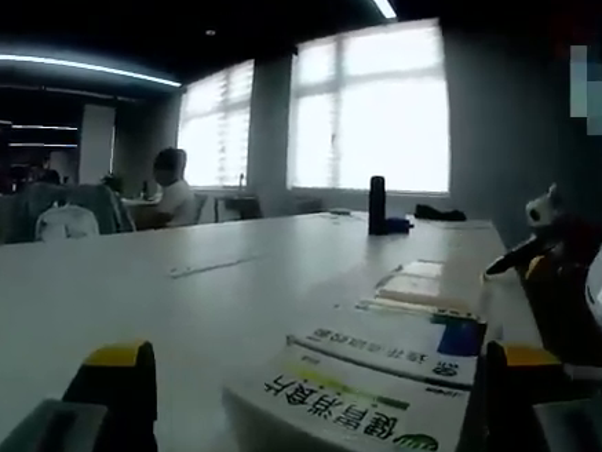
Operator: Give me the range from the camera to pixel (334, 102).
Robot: That's 2.90 metres.
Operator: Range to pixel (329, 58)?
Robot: The depth is 2.86 metres.
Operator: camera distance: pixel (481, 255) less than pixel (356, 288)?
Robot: no
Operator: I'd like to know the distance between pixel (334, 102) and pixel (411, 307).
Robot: Estimated: 3.00 metres.
